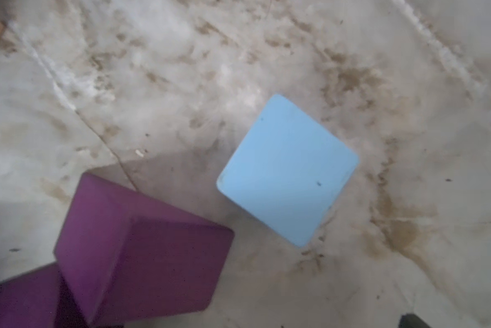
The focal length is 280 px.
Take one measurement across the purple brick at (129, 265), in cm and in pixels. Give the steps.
True size ≈ 5.5 cm
Edge pixels: (58, 238), (211, 297)
Size in pixels = √((211 − 58)² + (297 − 238)²) = 164 px
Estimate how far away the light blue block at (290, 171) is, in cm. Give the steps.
True size ≈ 3.0 cm
Edge pixels: (243, 140), (334, 200)
Size in pixels = √((334 − 243)² + (200 − 140)²) = 109 px
Depth = focal length × true size / size in pixels = 280 × 3.0 / 109 = 7.7 cm
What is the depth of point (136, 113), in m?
0.100
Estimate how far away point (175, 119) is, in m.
0.102
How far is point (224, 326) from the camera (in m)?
0.105
